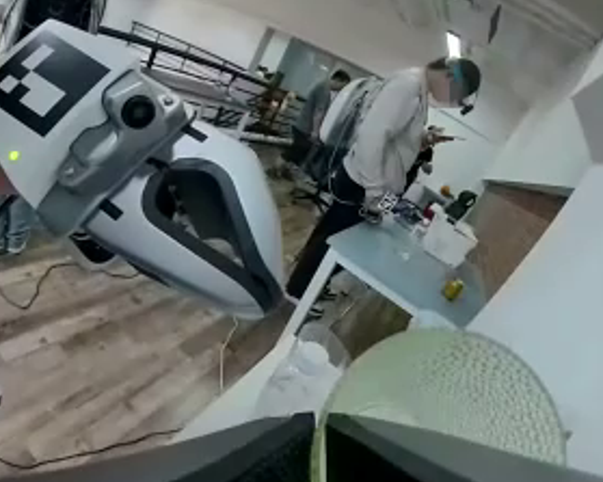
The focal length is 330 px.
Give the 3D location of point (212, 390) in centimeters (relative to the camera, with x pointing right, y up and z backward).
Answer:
(-38.4, -63.1, -129.2)

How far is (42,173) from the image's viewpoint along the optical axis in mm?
140

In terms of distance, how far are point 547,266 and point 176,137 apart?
36.19 inches

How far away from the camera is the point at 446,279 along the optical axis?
1.510 m

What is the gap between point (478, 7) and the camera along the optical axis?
2.465m

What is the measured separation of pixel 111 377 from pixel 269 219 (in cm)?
132.4

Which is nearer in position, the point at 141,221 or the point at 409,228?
the point at 141,221

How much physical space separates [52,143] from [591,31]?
118.62 inches

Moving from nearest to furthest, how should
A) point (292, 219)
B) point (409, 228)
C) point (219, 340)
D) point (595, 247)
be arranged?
point (595, 247)
point (219, 340)
point (409, 228)
point (292, 219)

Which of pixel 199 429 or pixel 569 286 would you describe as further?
pixel 569 286

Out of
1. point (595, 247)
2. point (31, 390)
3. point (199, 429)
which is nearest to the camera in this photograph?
point (199, 429)

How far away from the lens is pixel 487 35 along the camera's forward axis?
115.66 inches

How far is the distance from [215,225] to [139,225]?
47 millimetres

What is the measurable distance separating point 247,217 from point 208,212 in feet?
0.125

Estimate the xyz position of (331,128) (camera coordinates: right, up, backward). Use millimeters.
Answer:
(150, 574, -1625)

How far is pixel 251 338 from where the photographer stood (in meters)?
1.654

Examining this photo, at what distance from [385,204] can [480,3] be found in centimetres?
241.6

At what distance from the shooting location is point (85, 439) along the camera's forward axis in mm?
884

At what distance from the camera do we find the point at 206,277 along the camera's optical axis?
149 mm

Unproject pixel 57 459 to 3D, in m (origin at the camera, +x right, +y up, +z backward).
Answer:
(-0.797, -0.681, -0.787)

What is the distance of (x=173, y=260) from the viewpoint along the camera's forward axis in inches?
5.92

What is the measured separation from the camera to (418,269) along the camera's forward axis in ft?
4.799

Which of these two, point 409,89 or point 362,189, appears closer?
point 409,89
